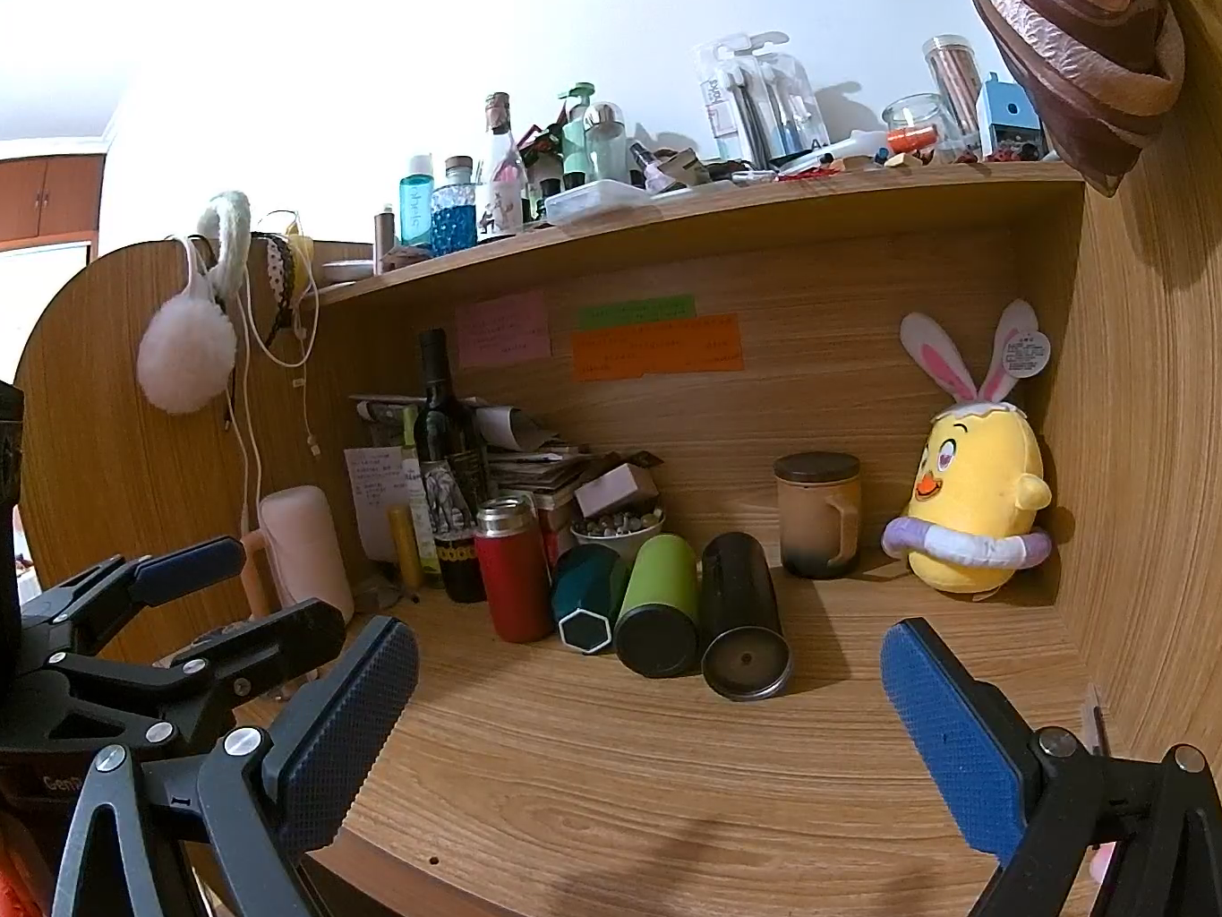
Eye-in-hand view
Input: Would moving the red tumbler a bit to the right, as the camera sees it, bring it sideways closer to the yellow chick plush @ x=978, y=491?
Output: Yes
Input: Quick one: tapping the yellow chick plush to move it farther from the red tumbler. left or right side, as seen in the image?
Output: Left
